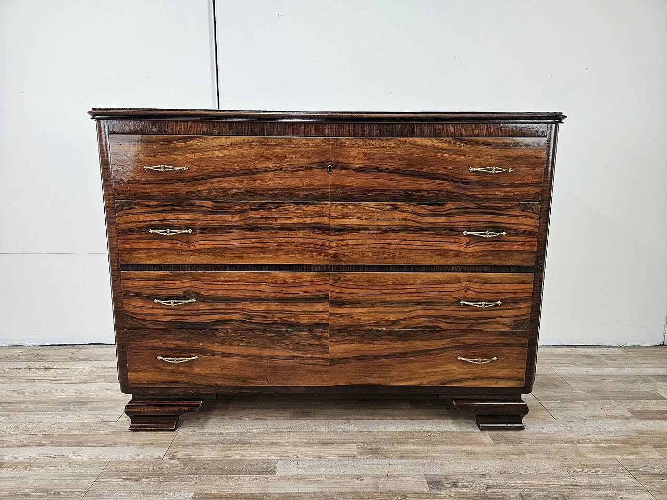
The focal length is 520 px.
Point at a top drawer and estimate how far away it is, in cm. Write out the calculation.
Position in the image: (312, 164)
Edge pixels: (112, 168), (543, 168)
Span in pixels = 543 - 112 = 431 px
Real span ~ 116.6 cm
Distance from the camera = focal length * real span / span in pixels = 520 * 116.6 / 431 = 140.7 cm
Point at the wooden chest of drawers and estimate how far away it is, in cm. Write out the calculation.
Position in the image: (326, 255)
Edge pixels: (110, 252), (543, 255)
Span in pixels = sqrt((543 - 110)**2 + (255 - 252)**2) = 433 px
Real span ~ 120.5 cm
Distance from the camera = focal length * real span / span in pixels = 520 * 120.5 / 433 = 144.7 cm
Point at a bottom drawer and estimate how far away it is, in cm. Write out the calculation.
Position in the image: (322, 359)
Edge pixels: (128, 356), (526, 356)
Span in pixels = 526 - 128 = 398 px
Real span ~ 114.5 cm
Distance from the camera = focal length * real span / span in pixels = 520 * 114.5 / 398 = 149.6 cm
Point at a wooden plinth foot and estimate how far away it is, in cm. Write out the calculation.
Position in the image: (495, 413)
Edge pixels: (454, 407), (523, 418)
Span in pixels = sqrt((523 - 454)**2 + (418 - 407)**2) = 70 px
Real span ~ 20.6 cm
Distance from the camera = focal length * real span / span in pixels = 520 * 20.6 / 70 = 153.0 cm
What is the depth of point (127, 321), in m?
1.464
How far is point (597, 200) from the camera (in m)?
2.080
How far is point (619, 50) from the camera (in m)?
1.978
